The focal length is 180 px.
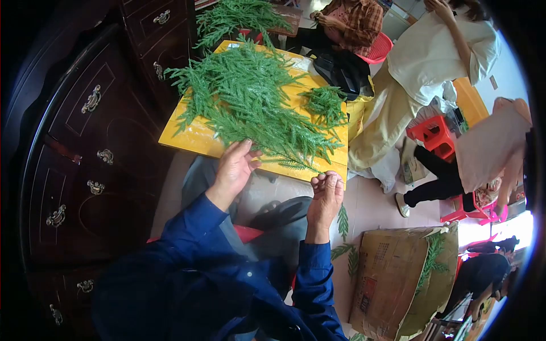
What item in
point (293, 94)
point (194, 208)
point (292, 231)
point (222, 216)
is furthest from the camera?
point (293, 94)

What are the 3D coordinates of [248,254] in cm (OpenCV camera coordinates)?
(-5.8, 23.4, 45.6)

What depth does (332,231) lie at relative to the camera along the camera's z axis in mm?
993

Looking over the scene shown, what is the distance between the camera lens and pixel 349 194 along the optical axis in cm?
106.2

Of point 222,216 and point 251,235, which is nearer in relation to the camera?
point 222,216

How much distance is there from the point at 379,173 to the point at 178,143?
1186 mm

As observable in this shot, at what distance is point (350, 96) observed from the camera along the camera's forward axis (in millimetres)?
601

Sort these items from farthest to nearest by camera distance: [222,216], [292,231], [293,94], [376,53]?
[376,53], [293,94], [292,231], [222,216]

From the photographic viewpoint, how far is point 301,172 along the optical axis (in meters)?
0.496

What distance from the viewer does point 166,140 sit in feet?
1.527

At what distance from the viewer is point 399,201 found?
1106 millimetres

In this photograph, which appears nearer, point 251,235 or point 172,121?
point 172,121

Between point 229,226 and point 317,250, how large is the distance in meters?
0.248

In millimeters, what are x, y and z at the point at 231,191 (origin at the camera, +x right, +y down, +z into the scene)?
(-78, 40, 352)

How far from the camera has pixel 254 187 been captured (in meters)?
0.989

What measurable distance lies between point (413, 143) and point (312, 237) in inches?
48.15

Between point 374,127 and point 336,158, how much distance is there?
0.463 m

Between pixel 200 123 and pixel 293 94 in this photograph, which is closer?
pixel 200 123

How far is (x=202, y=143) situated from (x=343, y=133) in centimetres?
46.7

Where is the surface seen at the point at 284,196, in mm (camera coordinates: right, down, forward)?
(89, 138, 995)

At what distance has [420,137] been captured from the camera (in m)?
1.290

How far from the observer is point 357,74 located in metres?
0.609

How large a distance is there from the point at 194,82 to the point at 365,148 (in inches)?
37.01
